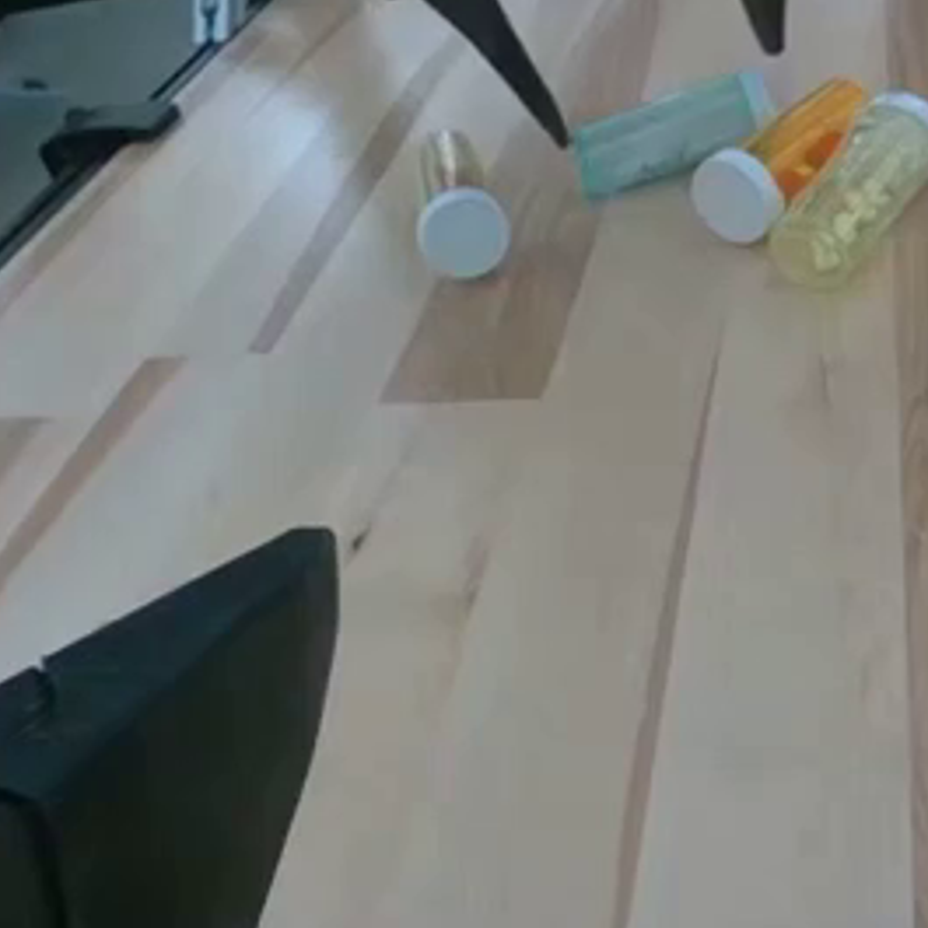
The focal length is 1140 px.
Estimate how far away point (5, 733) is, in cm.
6.5
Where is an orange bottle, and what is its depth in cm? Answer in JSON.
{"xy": [751, 180], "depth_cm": 31.0}
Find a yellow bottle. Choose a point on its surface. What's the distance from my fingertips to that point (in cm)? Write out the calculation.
Where the fingertips would meet: pixel (680, 567), depth ≈ 10.9 cm
Yellow bottle: pixel (828, 232), depth ≈ 30.5 cm
Forward = object depth − fingertip depth = 30.5 − 10.9 = 19.6 cm
Right of the fingertips ≈ 5.9 cm
Down from the fingertips ≈ -5.6 cm
Total distance = √(forward² + right² + down²) = √(19.6² + 5.9² + (-5.6)²) = 21.2 cm
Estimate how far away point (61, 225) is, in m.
0.441
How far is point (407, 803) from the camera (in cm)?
20.7
